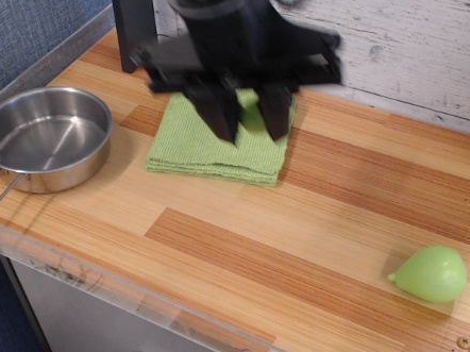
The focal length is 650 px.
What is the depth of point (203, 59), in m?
0.304
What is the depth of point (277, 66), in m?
0.315
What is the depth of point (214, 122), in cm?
34.5
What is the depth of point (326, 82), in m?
0.319
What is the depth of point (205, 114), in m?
0.338
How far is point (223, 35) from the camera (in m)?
0.288
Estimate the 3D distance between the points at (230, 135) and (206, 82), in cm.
4.1
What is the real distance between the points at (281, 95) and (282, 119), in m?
0.021
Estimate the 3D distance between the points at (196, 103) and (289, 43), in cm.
5.8
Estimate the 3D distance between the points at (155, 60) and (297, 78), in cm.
7.0
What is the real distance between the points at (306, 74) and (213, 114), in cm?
5.4
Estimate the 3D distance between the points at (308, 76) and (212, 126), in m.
0.062
